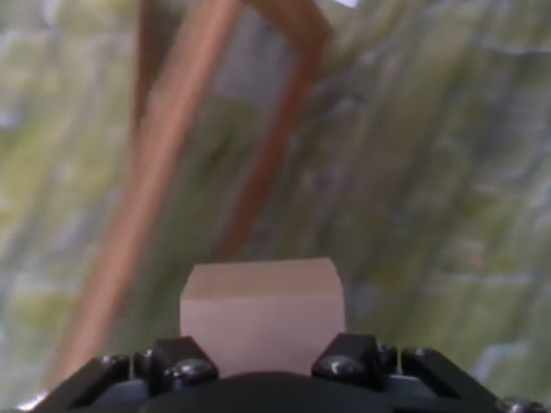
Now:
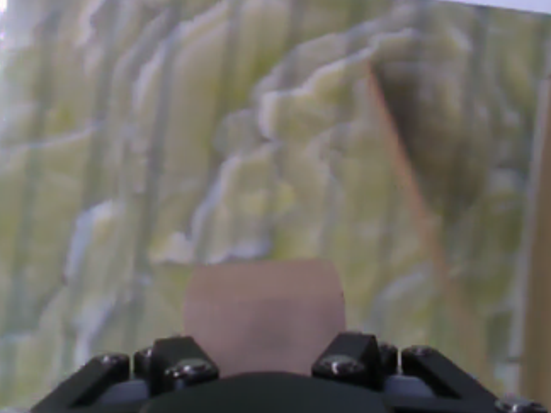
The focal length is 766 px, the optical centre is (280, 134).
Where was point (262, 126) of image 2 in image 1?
[46, 13]
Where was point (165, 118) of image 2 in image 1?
out of view
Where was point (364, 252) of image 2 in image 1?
[105, 150]
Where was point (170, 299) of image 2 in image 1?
out of view
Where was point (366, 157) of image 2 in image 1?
[131, 68]
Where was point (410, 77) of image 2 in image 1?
[189, 10]
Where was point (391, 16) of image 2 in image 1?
out of view
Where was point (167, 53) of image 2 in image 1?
out of view
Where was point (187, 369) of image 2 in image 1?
on the gripper
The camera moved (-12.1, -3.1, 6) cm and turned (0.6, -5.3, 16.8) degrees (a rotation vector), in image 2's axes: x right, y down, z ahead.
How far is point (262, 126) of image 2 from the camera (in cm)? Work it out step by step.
Match in image 1: (46, 13)
Lens distortion: small
Corrected for the turn = (46, 13) rotated by (-0.6, 5.3, -16.8) degrees = (98, 85)
Parallax in x = 98 - 262 = -164 px
Pixels from centre = 98 - 280 = -182 px
Depth = (focal length * move right - pixels from centre * move ahead) / parallax = (766 * (-12.1) - (-182) * 6) / (-164) = (-9268.6 - (-1092)) / (-164) = -8176.6 / (-164) = 49.9 cm
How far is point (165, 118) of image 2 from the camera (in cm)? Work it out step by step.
Match in image 1: out of view, so can't triangulate
Estimated depth: about 50.2 cm
